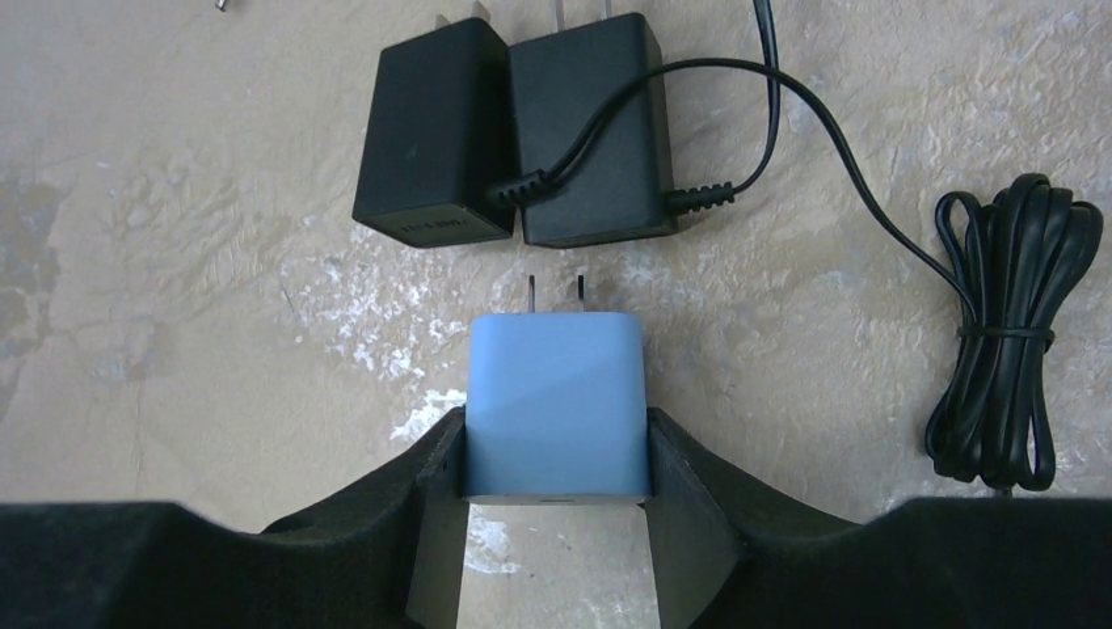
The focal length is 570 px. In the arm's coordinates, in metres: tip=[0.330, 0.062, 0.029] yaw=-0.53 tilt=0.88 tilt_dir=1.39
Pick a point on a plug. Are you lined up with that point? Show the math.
Plug: at (554, 422)
Where the gripper would land if lowered straight down: (558, 422)
Gap right in the picture ~ 0.008 m
Gap up in the picture ~ 0.005 m
Picture right, in the arm's axes = (cos(yaw), sin(yaw)) = (cos(-0.53), sin(-0.53)) = (0.863, -0.506)
Picture up, in the arm's axes = (-sin(yaw), cos(yaw)) = (0.506, 0.863)
Move = gap right * picture right + gap up * picture up = 0.008 * (0.863, -0.506) + 0.005 * (0.506, 0.863) = (0.009, 0.000) m
Goal = tip + move = (0.330, 0.062) + (0.009, 0.000) = (0.339, 0.062) m
Distance to move = sqrt(0.009**2 + 0.000**2) = 0.009 m
Lined up (within 0.02 m)? 0.009 < 0.02, so yes
